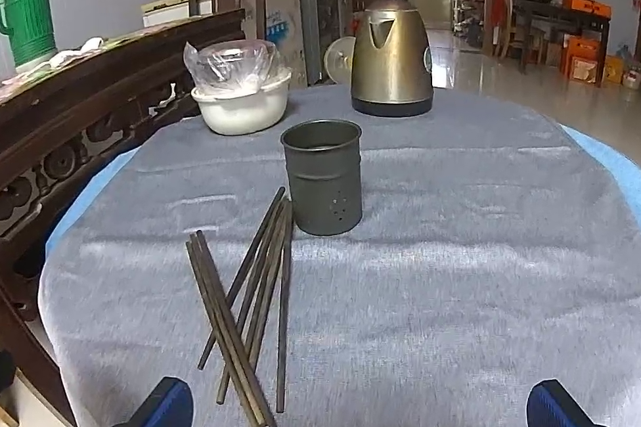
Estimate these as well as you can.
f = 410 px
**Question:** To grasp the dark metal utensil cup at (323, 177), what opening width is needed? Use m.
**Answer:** I'd estimate 0.072 m.

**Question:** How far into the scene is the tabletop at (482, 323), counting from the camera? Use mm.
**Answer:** I'd estimate 317 mm.

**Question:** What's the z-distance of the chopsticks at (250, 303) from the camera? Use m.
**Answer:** 0.348 m or so.

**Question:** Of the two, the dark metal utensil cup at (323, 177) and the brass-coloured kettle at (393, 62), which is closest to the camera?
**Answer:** The dark metal utensil cup.

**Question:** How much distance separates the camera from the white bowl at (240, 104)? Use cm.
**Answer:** It's about 60.6 cm away.

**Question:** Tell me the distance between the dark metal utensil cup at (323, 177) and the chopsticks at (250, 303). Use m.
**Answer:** My estimate is 0.135 m.

